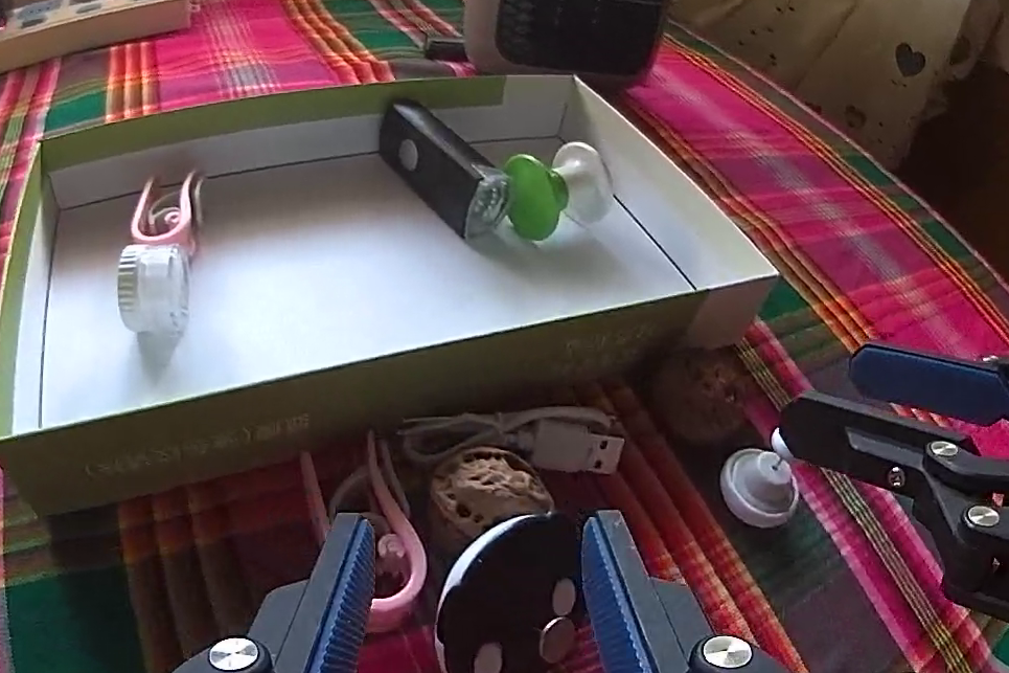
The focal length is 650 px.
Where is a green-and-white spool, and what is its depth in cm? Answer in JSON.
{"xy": [550, 191], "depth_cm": 22.7}
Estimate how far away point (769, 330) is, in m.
0.237
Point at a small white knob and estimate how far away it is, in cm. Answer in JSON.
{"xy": [759, 487], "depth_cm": 16.8}
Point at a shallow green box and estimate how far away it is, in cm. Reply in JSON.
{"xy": [268, 440], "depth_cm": 15.4}
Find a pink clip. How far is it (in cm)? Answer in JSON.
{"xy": [168, 209], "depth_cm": 20.8}
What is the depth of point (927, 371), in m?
0.163
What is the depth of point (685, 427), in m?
0.184
